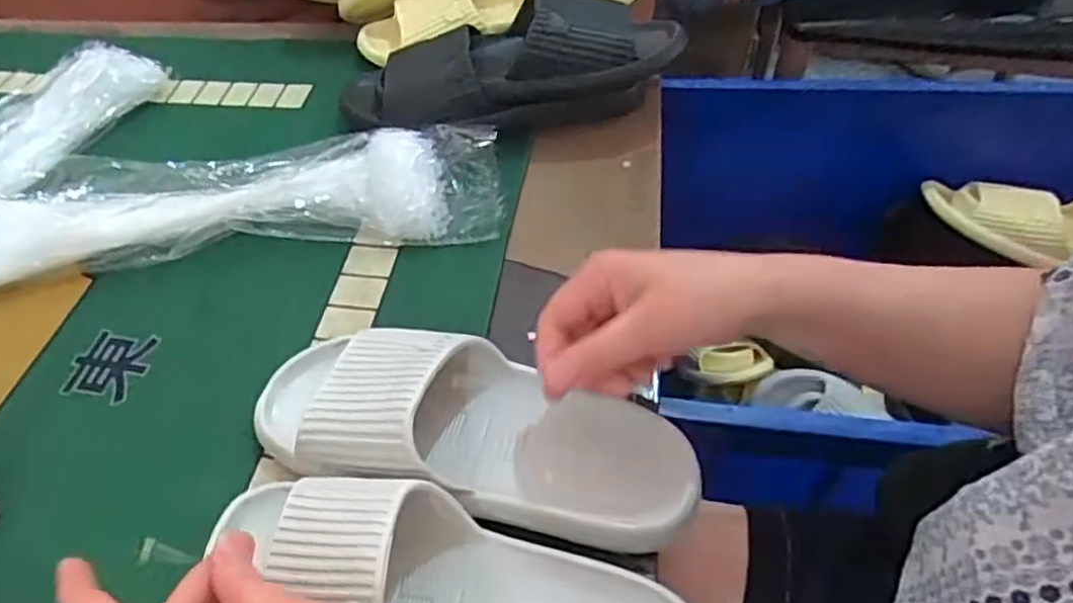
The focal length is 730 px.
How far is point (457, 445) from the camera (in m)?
0.389
